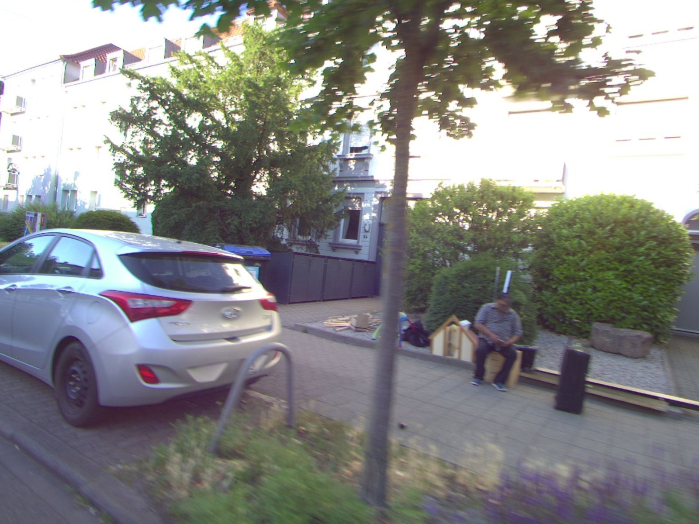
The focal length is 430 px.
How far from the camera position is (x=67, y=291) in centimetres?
353

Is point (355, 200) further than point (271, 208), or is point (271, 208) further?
point (355, 200)

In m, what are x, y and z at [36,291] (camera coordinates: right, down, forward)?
(-2.62, 0.24, 3.77)

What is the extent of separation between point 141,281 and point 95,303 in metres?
0.34

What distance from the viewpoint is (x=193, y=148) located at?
11258 millimetres

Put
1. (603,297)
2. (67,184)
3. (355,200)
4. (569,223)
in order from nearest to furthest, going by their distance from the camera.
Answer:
(603,297) → (569,223) → (355,200) → (67,184)

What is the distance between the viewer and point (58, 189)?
1216 inches

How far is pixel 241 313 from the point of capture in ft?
12.4

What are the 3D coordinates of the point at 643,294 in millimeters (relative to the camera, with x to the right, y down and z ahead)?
(6066, 634, 8531)

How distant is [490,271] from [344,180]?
33.9ft

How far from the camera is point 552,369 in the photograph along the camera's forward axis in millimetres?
6538

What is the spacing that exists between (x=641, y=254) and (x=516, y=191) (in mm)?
2873

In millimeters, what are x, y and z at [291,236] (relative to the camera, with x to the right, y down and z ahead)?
(-2017, -857, 15229)

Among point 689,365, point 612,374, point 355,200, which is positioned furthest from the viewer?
point 355,200

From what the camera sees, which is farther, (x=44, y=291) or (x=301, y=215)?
(x=301, y=215)

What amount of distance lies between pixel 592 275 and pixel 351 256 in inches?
369

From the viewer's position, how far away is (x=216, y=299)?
11.9ft

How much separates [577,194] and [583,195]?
225mm

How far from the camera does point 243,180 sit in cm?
1422

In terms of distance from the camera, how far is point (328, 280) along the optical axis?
1311 centimetres

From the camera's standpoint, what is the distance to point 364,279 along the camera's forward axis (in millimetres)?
14705

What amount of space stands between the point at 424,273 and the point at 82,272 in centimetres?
672

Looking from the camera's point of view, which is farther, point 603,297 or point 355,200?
point 355,200
